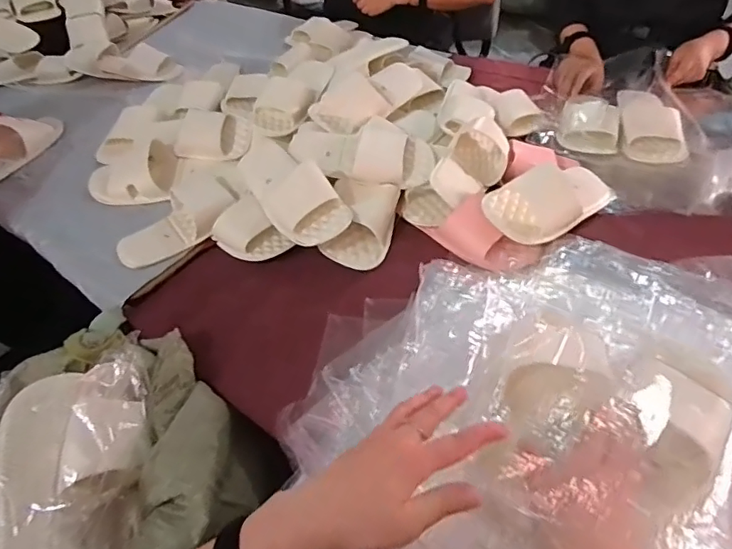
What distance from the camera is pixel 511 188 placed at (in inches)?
30.98

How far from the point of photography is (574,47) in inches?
45.48

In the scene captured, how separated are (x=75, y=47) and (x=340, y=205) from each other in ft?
3.424

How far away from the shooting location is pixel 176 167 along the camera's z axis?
3.163ft

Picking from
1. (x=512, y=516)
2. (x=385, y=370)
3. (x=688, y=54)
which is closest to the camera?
(x=512, y=516)

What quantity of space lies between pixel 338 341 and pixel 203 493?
0.758ft

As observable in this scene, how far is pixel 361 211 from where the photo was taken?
0.789 m

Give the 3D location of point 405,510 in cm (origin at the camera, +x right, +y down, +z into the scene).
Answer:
(2.6, 16.2, 39.9)

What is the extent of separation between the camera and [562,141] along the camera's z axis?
973mm

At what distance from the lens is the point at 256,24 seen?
1.692m

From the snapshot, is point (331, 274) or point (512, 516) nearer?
point (512, 516)

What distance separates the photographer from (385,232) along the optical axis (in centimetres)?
80.3

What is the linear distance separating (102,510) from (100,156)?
0.695 m

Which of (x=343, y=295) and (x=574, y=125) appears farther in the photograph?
(x=574, y=125)

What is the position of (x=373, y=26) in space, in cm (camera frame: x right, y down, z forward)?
(2.0, -73.3, 148.6)

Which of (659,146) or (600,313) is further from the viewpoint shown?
(659,146)

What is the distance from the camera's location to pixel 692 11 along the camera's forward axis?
1.167 m

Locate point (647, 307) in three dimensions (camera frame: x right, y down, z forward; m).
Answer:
(0.334, 0.034, 0.665)

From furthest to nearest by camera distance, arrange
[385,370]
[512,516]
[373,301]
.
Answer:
1. [373,301]
2. [385,370]
3. [512,516]

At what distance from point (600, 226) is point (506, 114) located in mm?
312

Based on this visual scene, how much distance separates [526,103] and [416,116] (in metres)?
0.228

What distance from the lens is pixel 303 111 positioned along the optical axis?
3.058 feet

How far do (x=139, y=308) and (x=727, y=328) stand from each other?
0.745 metres
